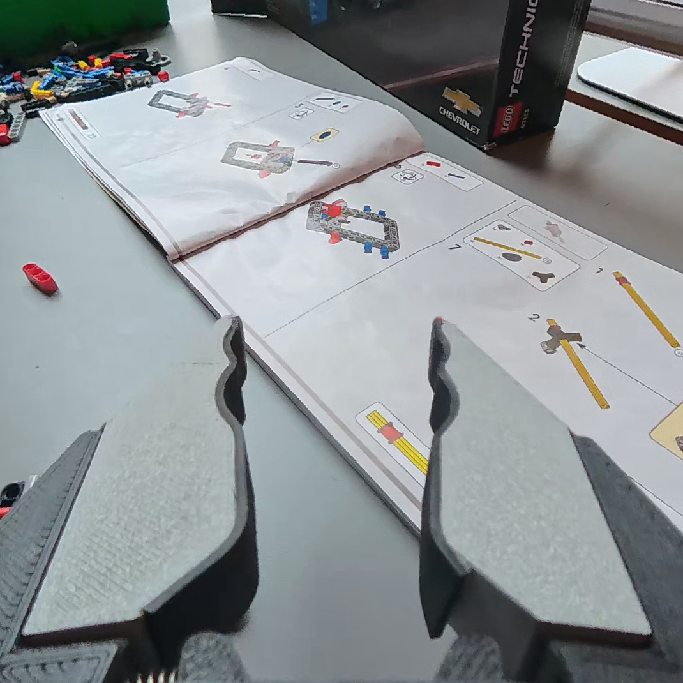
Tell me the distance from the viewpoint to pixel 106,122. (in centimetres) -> 42.7 centimetres
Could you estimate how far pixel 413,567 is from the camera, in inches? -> 6.7 inches
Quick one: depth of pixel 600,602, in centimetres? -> 6.3 centimetres
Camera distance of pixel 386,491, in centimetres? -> 18.5 centimetres
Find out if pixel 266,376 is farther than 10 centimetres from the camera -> yes
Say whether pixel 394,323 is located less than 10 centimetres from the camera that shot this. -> no
